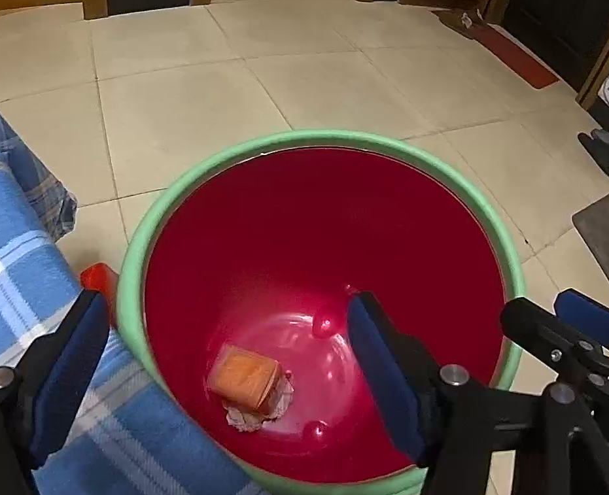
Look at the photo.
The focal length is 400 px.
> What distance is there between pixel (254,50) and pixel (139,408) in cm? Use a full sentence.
From pixel (254,50) to pixel (139,408) it is 136.9 cm.
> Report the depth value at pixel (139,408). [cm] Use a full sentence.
From the viewpoint of this photo, pixel (139,408) is 13.5 cm away.
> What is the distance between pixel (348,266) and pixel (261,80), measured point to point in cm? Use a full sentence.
A string stretched from pixel (348,266) to pixel (261,80) would measure 97.3 cm.
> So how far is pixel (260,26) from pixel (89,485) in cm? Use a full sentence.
distance from pixel (260,26) to pixel (89,485) is roughly 159.4 cm
